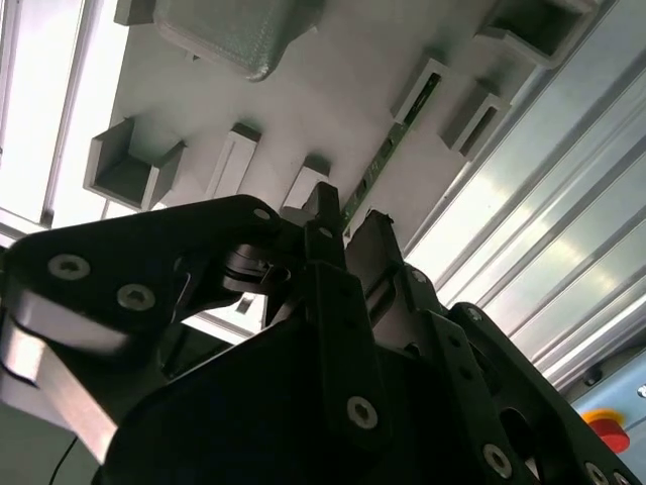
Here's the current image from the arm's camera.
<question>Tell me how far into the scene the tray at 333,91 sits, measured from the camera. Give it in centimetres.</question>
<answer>22.7 cm</answer>
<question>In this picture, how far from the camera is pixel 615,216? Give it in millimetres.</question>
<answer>266 mm</answer>
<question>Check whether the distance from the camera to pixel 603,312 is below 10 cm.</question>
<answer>no</answer>
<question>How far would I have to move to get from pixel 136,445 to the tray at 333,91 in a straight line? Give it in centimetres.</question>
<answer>20.8 cm</answer>
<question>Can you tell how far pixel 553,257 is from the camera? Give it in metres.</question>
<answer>0.285 m</answer>
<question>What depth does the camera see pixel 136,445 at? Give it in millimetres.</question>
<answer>54 mm</answer>
